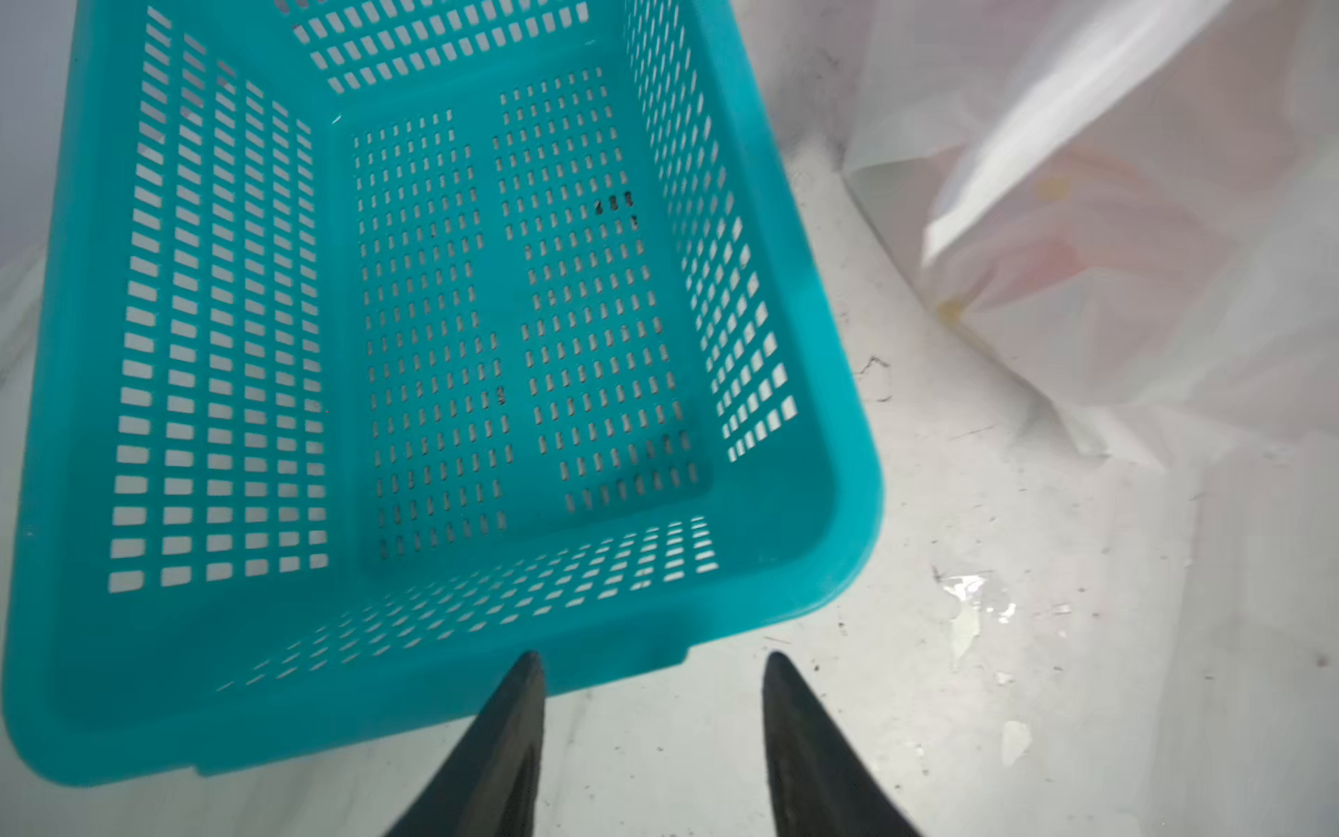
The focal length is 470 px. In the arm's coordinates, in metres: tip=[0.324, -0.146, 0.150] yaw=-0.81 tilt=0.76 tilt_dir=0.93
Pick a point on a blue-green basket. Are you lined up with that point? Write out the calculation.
Blue-green basket: at (448, 405)
Spot straight below the gripper: (672, 654)
Offset right in the picture ~ -0.131 m
Offset up in the picture ~ 0.099 m
Picture right, in the arm's axes = (cos(yaw), sin(yaw)) = (cos(-0.81), sin(-0.81)) = (0.689, -0.724)
Picture up, in the arm's axes = (-sin(yaw), cos(yaw)) = (0.724, 0.689)
Move = offset right * picture right + offset up * picture up = -0.131 * (0.689, -0.724) + 0.099 * (0.724, 0.689) = (-0.019, 0.163) m
Goal = tip + move = (0.324, -0.146) + (-0.019, 0.163) = (0.305, 0.017) m
Distance to move = sqrt((-0.019)**2 + 0.163**2) = 0.164 m
Lined up (within 0.02 m)? 0.164 >= 0.02, so no
